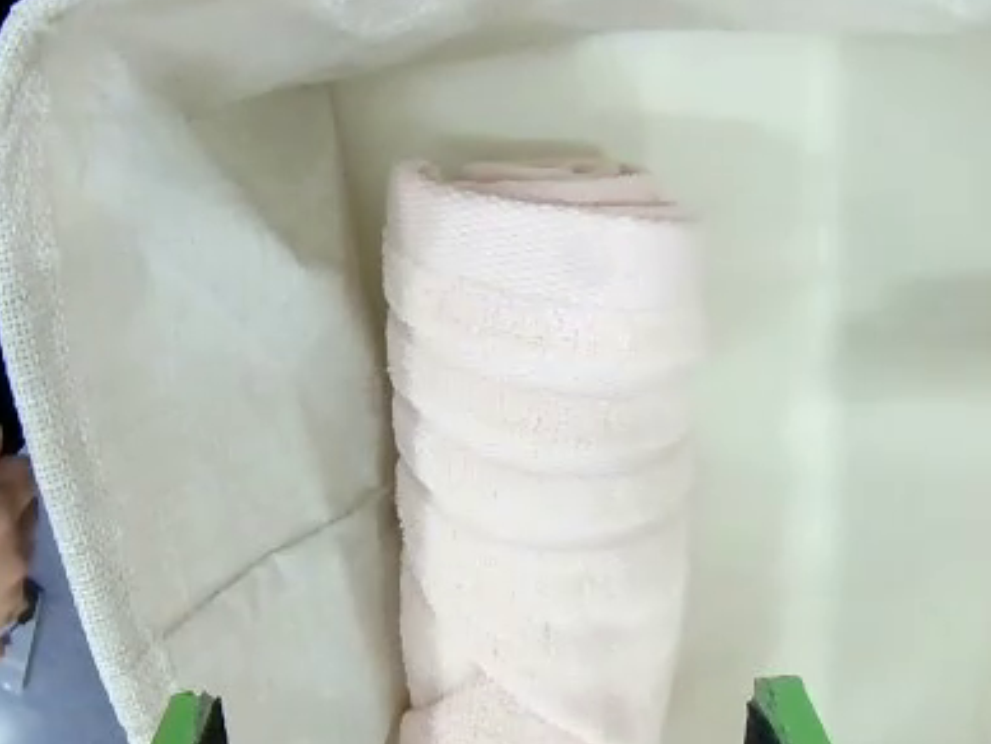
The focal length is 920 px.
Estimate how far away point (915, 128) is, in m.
0.209
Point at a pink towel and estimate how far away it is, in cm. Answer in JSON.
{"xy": [541, 284], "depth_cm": 19.0}
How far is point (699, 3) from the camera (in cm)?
17.6
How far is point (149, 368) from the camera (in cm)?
17.2
